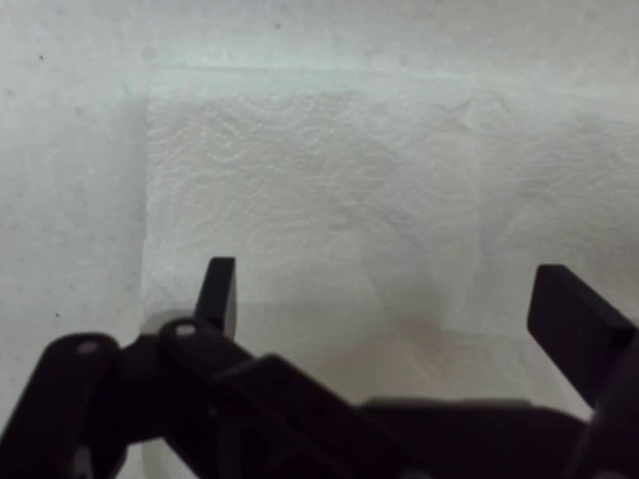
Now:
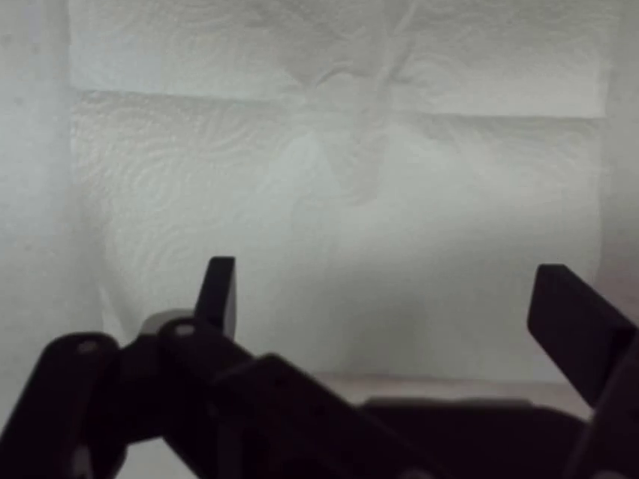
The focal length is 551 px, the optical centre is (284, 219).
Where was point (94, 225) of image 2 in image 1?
hidden
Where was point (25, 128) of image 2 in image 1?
[152, 155]
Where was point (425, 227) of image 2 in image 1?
hidden
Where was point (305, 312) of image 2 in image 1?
[440, 391]
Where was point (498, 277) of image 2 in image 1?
out of view
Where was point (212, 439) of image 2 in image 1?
on the gripper
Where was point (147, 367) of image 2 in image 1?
on the gripper
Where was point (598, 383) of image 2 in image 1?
on the gripper
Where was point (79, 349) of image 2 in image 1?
on the gripper
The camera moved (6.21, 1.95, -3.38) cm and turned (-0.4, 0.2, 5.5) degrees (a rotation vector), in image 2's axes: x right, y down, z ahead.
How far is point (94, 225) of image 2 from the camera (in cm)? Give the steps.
In image 1: hidden, so can't triangulate
Estimated depth ≈ 26.2 cm
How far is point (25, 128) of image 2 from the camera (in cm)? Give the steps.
In image 1: (152, 155)
Lens distortion: small
Corrected for the turn = (152, 155) rotated by (0.4, -0.2, -5.5) degrees = (144, 164)
Shift in x = 144 − 25 = 119 px
Pixels from centre = 144 − 284 = -140 px
Depth = (focal length × move right − pixels from centre × move ahead) ÷ shift = (551 × 6.21 − (-140) × (-3.38)) ÷ 119 = (3421.71 − 473.2) ÷ 119 = 2948.51 ÷ 119 = 24.8 cm
